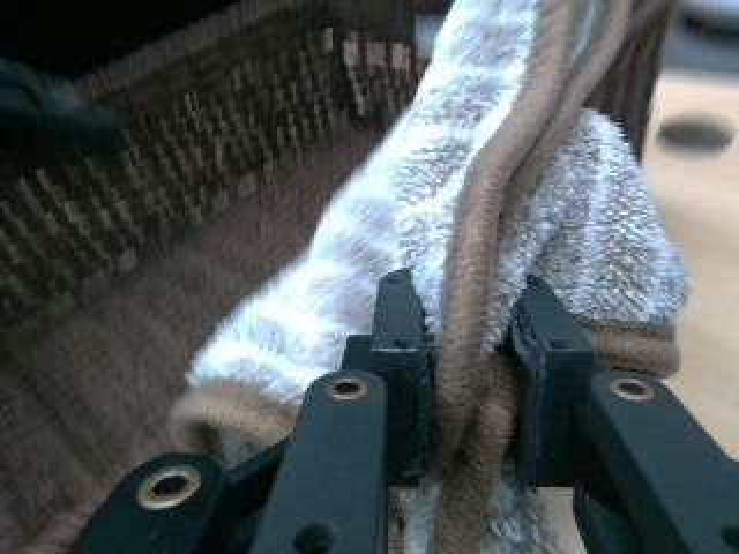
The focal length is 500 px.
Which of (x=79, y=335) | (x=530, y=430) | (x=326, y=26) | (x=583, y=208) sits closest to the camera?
(x=530, y=430)

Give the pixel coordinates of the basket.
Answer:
[100,208]

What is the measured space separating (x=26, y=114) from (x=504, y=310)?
0.954 ft

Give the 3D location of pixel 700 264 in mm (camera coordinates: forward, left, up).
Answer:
(258, -182, 7)

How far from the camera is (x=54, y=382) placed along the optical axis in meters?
0.295

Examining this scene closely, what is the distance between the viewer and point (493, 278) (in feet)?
0.284

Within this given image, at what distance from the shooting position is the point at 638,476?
5.2cm

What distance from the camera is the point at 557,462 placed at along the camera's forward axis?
77 mm

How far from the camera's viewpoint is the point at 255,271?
32.0 cm

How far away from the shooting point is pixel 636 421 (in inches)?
2.35

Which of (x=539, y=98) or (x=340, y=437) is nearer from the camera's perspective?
(x=340, y=437)

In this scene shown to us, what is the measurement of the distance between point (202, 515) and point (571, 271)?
0.281 ft

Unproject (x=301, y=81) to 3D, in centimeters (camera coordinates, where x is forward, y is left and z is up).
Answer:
(38.7, 5.1, 14.8)

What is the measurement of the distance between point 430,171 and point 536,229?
27 mm

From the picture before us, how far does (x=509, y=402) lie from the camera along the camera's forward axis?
0.273ft

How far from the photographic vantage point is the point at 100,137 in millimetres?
303

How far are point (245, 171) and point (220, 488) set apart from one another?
350 millimetres

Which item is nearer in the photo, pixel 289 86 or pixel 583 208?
pixel 583 208
